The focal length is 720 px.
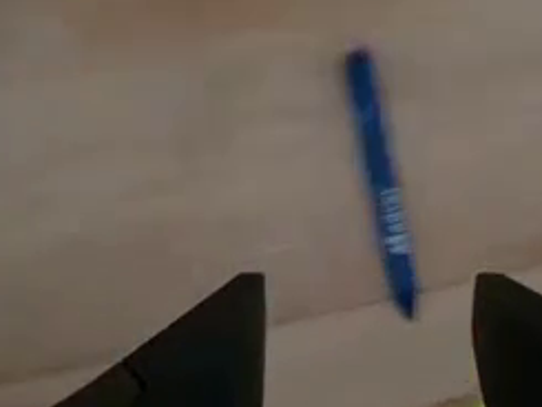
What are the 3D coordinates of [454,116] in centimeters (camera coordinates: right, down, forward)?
(5.4, -2.6, 20.7)

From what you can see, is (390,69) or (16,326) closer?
(390,69)

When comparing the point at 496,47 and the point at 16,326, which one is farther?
the point at 16,326

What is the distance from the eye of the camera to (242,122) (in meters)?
0.204

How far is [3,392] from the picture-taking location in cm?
24.1

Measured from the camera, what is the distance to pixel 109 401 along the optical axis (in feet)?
0.220

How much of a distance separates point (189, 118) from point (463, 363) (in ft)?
0.429

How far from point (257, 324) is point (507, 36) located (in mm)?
137

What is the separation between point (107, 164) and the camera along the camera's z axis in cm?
20.7

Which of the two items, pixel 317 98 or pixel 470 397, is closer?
pixel 317 98

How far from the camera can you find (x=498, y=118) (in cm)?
20.8

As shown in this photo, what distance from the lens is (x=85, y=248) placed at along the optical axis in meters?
0.218

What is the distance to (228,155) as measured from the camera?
0.208 m

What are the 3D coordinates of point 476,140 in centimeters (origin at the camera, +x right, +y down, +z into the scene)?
(6.2, -1.9, 21.1)

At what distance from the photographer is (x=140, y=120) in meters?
0.201

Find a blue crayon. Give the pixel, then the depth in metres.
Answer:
[379,180], 0.212 metres

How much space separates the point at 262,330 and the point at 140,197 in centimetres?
12.0

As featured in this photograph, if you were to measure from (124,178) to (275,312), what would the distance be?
6.6cm
